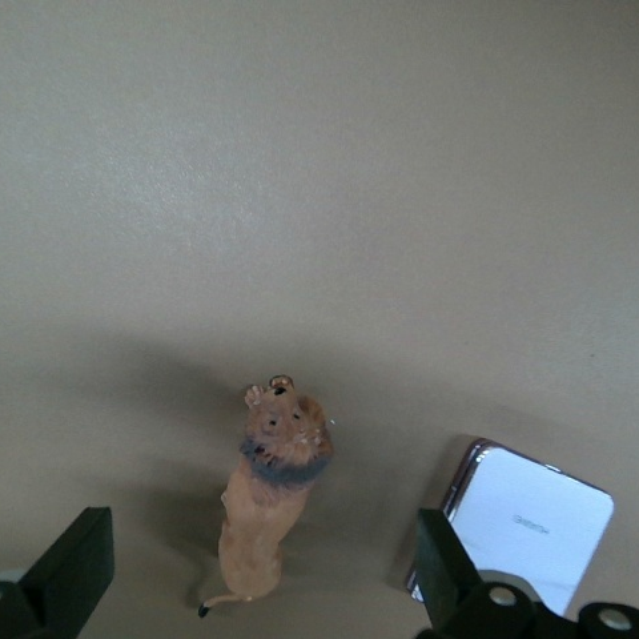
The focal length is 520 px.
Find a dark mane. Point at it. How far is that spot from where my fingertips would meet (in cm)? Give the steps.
Where the fingertips would meet: at (266, 520), depth ≈ 16.4 cm
Dark mane: at (292, 473), depth ≈ 18.1 cm
Ahead = object depth − fingertip depth = 18.1 − 16.4 = 1.7 cm
Right of the fingertips ≈ 0.8 cm
Down from the fingertips ≈ -1.0 cm
Distance = √(ahead² + right² + down²) = √(1.7² + 0.8² + (-1.0)²) = 2.1 cm
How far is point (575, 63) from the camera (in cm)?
24.3
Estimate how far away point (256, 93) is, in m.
0.229
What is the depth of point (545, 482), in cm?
25.4
